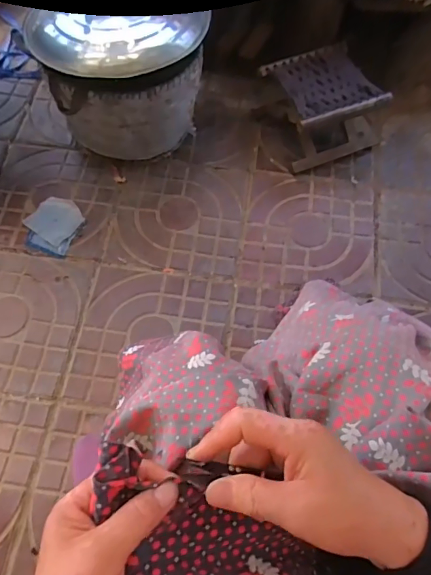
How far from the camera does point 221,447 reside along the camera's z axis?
297 millimetres

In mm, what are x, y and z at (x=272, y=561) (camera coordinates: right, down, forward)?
(43, 203, 330)

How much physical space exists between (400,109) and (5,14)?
1246 mm

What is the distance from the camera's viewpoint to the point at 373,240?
41.35 inches

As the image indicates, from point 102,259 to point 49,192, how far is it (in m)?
0.239

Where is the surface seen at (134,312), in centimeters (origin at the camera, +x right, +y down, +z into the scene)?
(-17.5, 5.3, 95.4)

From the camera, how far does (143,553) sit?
29.1 cm

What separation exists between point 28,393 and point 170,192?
0.563 metres

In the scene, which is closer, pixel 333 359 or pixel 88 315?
pixel 333 359

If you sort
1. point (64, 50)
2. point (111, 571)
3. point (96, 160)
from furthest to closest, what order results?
1. point (96, 160)
2. point (64, 50)
3. point (111, 571)

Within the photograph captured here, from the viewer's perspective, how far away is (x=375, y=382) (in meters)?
0.382

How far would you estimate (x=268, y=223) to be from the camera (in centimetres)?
108.1

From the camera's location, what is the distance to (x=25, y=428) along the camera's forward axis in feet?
2.762

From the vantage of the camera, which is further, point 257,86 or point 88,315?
point 257,86

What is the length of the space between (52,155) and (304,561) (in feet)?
3.588

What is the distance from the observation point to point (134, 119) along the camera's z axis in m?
0.963

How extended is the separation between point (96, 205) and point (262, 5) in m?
0.711

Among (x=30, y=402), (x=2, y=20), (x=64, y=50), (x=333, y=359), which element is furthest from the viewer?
(x=2, y=20)

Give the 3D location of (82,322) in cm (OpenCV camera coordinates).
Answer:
(-28.1, 7.4, 93.8)

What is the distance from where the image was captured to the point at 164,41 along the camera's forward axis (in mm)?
970

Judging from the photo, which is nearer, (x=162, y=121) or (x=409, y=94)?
(x=162, y=121)

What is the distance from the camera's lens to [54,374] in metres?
0.892

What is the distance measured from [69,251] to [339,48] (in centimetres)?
84.7
